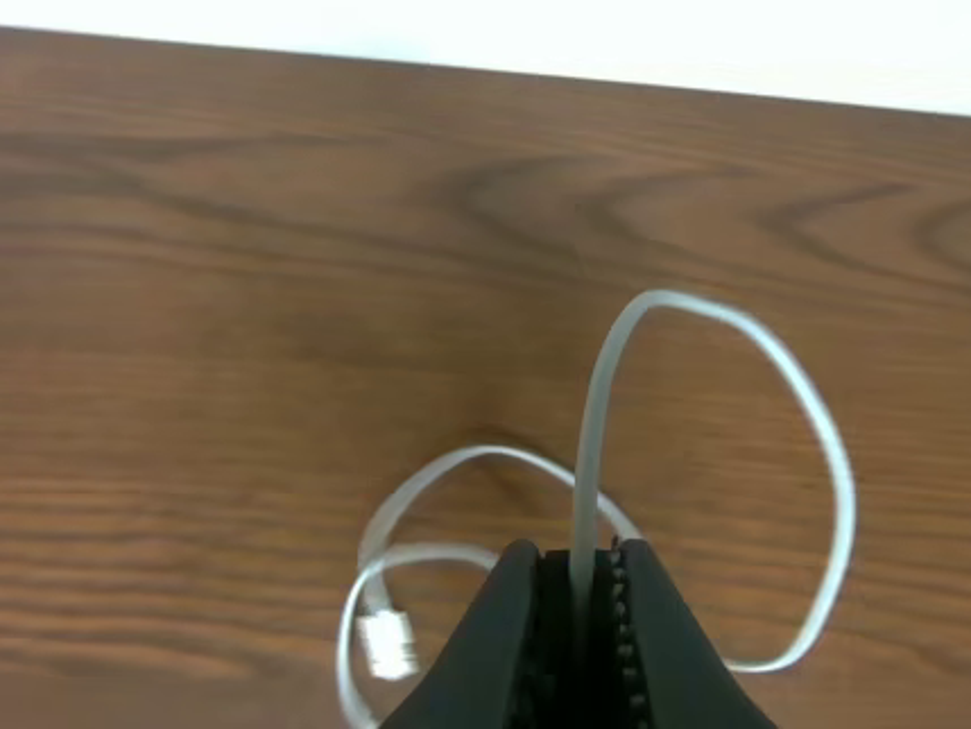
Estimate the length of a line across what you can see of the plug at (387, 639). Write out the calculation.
True size: about 2.8 cm
Opposite edges: (379, 613), (400, 677)
Size in pixels = sqrt((400 - 379)^2 + (677 - 613)^2) = 67 px
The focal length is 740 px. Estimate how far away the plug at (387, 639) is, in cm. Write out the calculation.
Distance from the camera = focal length * true size / size in pixels = 740 * 2.8 / 67 = 30.9 cm
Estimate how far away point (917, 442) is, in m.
0.39
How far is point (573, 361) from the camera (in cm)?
39.0
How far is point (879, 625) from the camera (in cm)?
34.9
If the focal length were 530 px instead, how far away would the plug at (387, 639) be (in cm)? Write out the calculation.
Distance from the camera = focal length * true size / size in pixels = 530 * 2.8 / 67 = 22.1 cm
